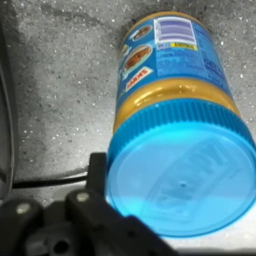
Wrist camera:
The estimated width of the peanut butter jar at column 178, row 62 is 7 centimetres.
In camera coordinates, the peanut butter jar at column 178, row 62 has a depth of 20 centimetres.
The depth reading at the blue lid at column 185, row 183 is 16 centimetres.
